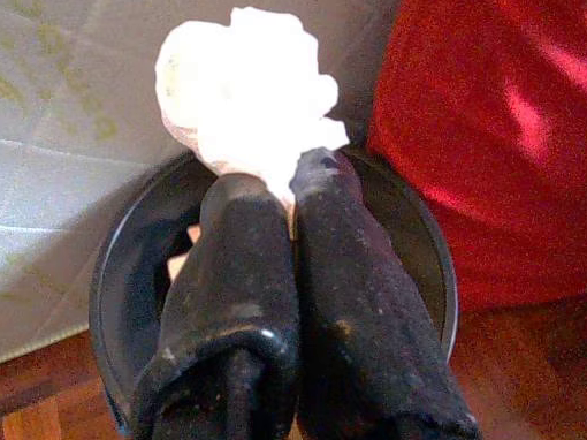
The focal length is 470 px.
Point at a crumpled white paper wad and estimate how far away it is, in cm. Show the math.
Location: (245, 90)
Endpoints: (171, 32), (326, 148)
Span in pixels = √((326 - 171)² + (148 - 32)²) = 194 px
Physical span ≈ 3.8 cm
Depth = focal length · physical span / span in pixels = 470 · 3.8 / 194 = 9.2 cm
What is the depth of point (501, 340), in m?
0.61
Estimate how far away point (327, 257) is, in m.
0.06
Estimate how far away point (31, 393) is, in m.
0.64
